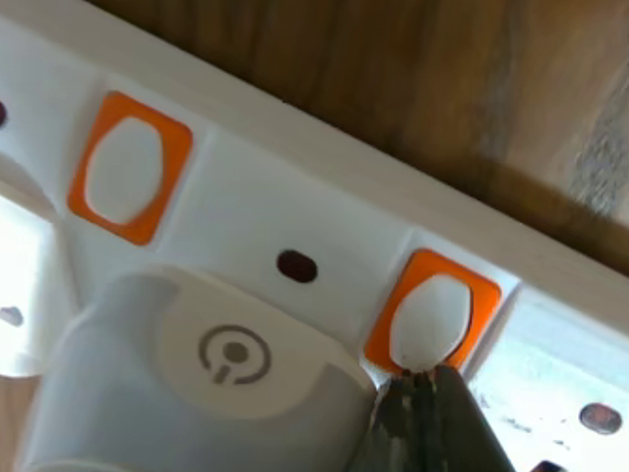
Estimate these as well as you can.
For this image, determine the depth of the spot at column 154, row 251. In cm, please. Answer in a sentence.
I'd say 10.3 cm.
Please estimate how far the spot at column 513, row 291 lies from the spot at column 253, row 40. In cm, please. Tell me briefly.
Around 6.1 cm, point to point.
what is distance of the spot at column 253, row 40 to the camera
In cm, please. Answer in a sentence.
Its depth is about 10.6 cm.
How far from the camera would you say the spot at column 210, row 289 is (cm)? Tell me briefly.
Looks like 8.9 cm.
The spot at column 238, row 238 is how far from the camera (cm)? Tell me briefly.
9.9 cm.
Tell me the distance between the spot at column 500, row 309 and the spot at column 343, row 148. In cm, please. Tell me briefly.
~3.7 cm
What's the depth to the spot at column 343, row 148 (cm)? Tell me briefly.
10.2 cm from the camera.
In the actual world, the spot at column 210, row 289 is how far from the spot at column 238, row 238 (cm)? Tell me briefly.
Estimated: 1.3 cm.
